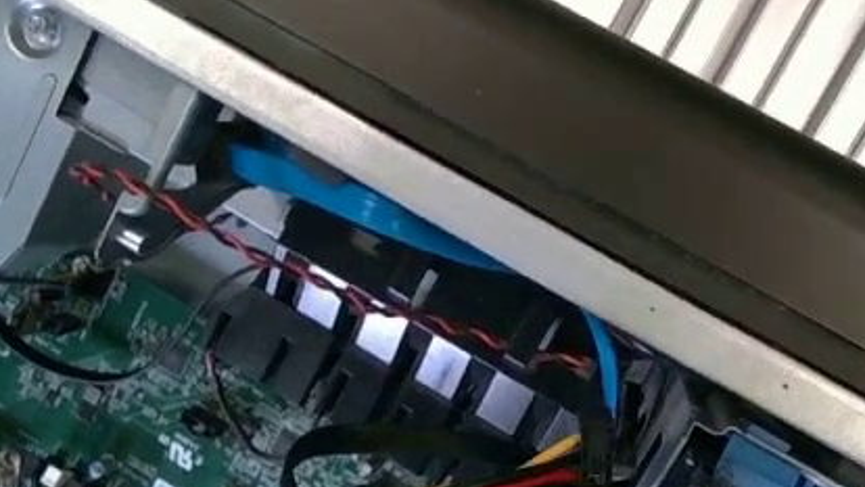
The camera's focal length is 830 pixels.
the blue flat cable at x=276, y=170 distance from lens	18.1 centimeters
